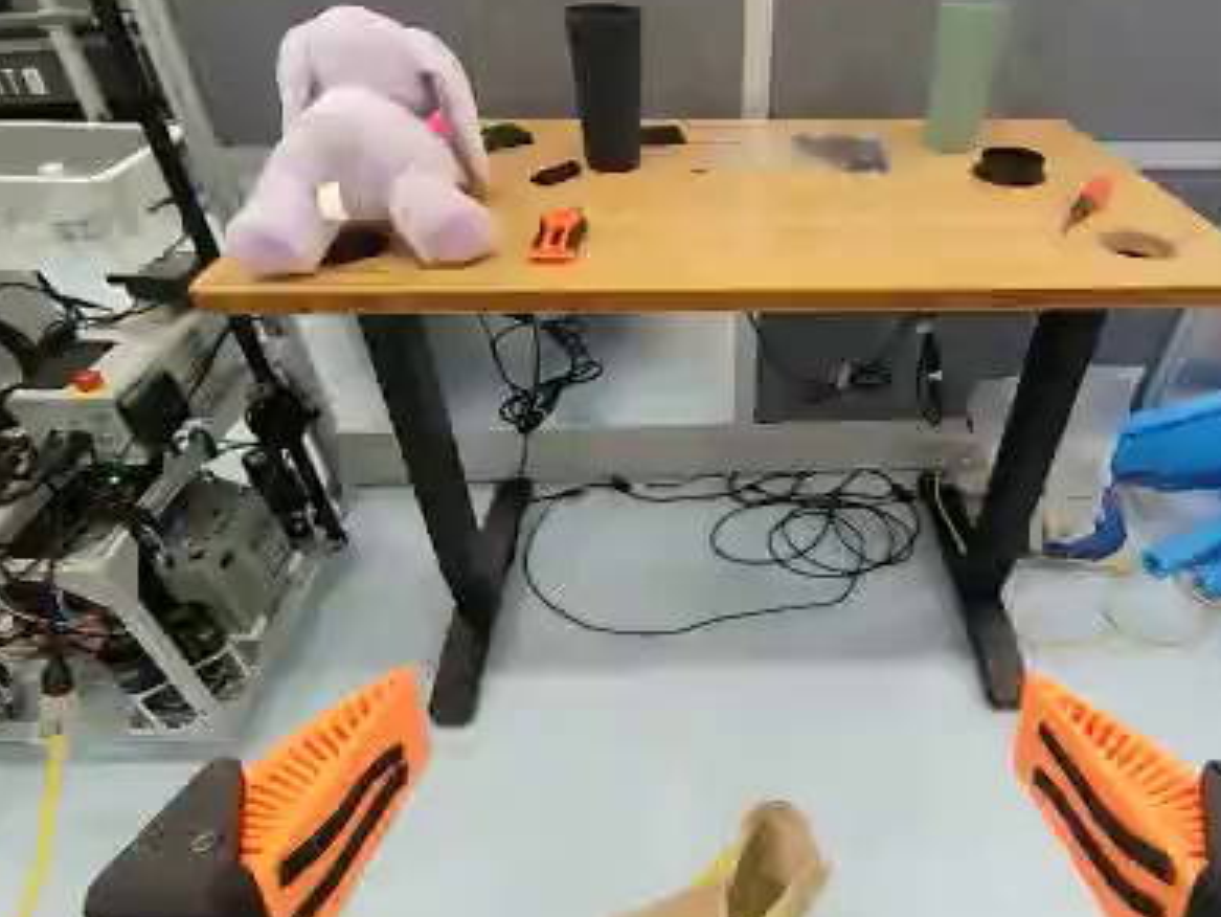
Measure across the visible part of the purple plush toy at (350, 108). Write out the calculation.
True size ≈ 21.2 cm
Edges: (345, 8), (358, 227)
Size in the image = √((358 - 345)² + (227 - 8)²) = 219 px
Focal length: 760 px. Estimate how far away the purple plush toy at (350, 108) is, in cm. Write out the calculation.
Distance from the camera = focal length × true size / size in the image = 760 × 21.2 / 219 = 73.6 cm
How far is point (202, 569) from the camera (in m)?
1.017
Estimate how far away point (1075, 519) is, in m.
1.355
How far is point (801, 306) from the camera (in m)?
0.711
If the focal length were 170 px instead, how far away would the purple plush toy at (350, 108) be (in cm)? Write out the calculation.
Distance from the camera = focal length × true size / size in the image = 170 × 21.2 / 219 = 16.5 cm
